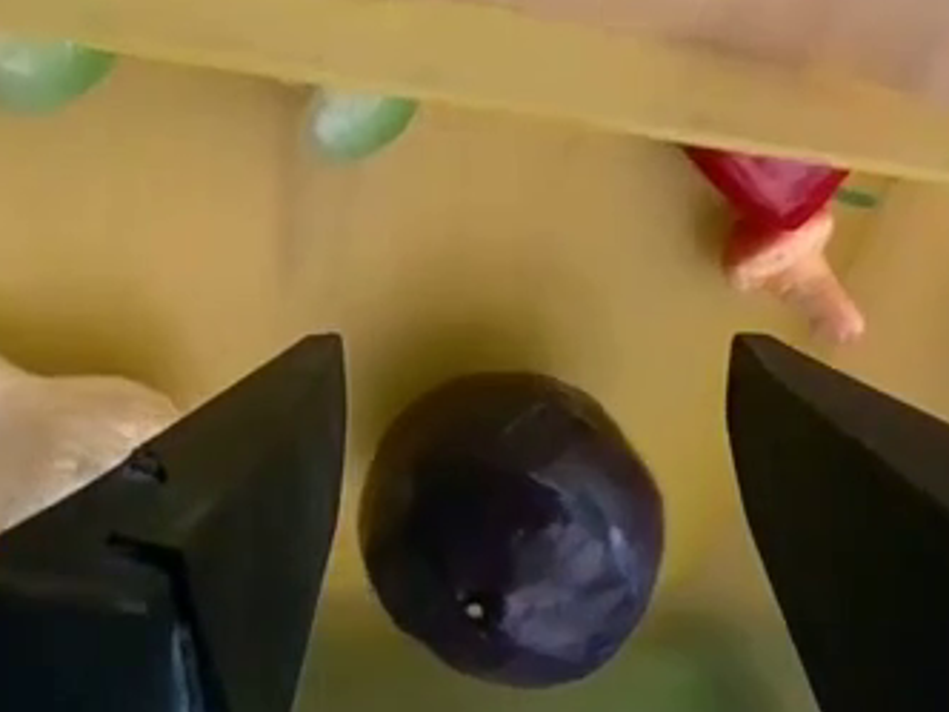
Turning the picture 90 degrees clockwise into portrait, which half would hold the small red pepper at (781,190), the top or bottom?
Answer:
Bottom.
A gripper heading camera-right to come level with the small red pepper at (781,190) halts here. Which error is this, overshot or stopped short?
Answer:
Stopped short.
